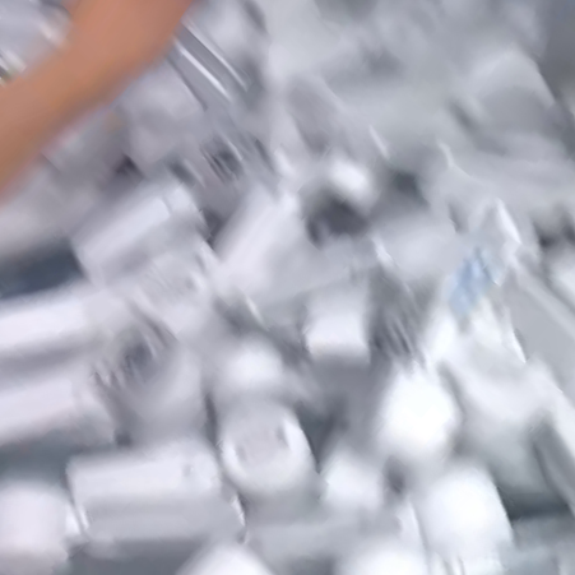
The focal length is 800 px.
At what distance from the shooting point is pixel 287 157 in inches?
24.24

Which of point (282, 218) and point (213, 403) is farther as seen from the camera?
point (282, 218)

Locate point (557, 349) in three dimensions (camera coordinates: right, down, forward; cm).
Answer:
(18.6, 4.4, 58.4)

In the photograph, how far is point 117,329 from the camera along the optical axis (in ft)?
1.696

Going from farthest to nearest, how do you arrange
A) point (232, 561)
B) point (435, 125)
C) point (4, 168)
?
point (435, 125)
point (232, 561)
point (4, 168)

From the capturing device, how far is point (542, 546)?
19.93 inches

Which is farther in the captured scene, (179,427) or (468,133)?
(468,133)

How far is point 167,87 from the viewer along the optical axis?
60.9 cm

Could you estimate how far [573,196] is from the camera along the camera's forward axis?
0.590m

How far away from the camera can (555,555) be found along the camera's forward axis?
0.505m

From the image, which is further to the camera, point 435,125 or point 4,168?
point 435,125

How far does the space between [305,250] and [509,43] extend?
227 millimetres

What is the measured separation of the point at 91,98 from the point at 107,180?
0.152 metres

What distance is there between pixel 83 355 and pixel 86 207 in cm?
14.4

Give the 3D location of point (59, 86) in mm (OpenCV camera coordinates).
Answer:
(-126, -111, 434)

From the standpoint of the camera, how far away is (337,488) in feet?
1.742

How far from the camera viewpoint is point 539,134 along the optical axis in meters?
0.614

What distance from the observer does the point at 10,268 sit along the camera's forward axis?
615 millimetres

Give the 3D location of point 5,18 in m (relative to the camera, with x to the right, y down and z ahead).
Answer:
(-0.261, -0.249, 0.726)

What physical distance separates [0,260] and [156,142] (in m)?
0.154

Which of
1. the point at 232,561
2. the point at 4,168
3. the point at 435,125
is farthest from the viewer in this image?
the point at 435,125

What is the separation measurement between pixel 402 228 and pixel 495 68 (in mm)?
148

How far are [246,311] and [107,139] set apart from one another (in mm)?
179
